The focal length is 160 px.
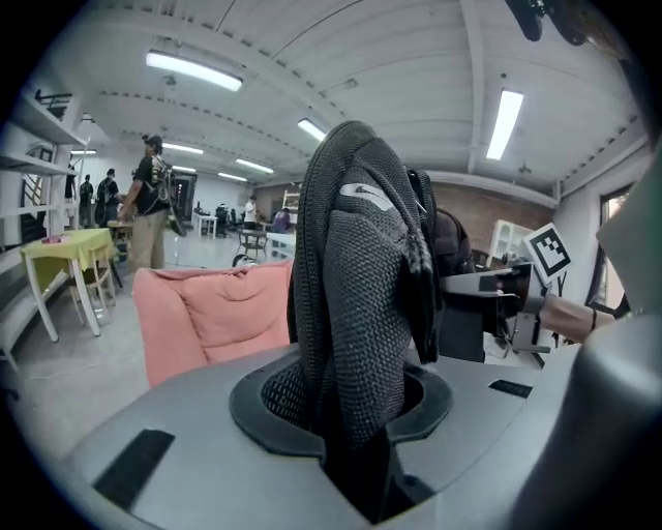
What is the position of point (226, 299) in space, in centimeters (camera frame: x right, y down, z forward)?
(-33.5, 10.8, 41.9)

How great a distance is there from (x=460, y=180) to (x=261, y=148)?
4.94m

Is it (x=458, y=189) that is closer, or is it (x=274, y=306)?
(x=274, y=306)

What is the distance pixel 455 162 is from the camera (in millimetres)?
2364

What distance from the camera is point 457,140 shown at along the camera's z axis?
1.74m

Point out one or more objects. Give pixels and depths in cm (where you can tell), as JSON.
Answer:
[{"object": "seat", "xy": [208, 317], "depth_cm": 36.5}, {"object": "black mesh shoulder strap", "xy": [363, 300]}]

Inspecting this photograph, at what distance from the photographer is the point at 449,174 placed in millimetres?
2380

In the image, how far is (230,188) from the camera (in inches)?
194.90

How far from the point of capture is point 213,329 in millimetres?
370

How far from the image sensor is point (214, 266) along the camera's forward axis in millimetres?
2473

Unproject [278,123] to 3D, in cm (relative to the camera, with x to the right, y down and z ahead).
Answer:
(-113.1, -283.5, 241.4)

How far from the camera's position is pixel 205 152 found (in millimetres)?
3510

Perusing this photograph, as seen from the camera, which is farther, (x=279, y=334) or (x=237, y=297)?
(x=279, y=334)

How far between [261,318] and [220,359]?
0.19 metres

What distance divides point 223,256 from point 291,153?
3.26 metres

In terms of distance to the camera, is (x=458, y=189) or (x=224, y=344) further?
(x=458, y=189)

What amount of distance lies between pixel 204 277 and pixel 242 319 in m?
0.17

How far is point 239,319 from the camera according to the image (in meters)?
0.44
